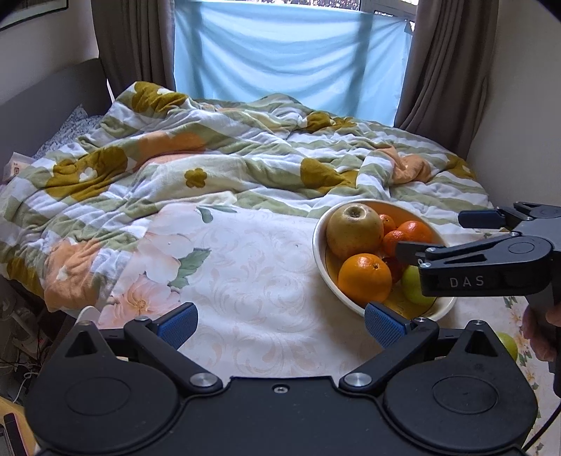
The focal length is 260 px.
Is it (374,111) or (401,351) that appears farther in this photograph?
(374,111)

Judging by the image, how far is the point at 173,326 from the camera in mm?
115

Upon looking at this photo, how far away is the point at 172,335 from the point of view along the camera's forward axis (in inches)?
4.46

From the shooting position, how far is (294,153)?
738 mm

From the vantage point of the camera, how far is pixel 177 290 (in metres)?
0.277

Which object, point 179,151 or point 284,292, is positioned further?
point 179,151

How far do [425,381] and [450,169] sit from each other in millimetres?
1129

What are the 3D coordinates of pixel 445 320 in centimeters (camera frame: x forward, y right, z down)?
(26.5, 20.1, 9.3)

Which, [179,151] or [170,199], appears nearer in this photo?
[170,199]

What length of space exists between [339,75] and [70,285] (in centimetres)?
148.1

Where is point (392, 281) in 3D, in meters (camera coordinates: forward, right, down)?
(0.283, 0.130, 0.042)

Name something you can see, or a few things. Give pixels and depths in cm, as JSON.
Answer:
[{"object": "rumpled striped floral quilt", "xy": [217, 165], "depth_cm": 69.8}, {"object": "cream bowl", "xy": [319, 242], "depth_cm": 30.0}, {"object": "cloth", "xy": [245, 280], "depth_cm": 29.4}]

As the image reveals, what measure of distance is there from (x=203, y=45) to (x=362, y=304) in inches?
60.18

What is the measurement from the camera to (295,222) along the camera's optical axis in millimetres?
364

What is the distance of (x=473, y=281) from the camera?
113 mm

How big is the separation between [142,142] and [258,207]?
1.580 ft

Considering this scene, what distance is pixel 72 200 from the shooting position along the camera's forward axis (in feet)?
2.028

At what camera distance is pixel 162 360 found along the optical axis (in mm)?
67
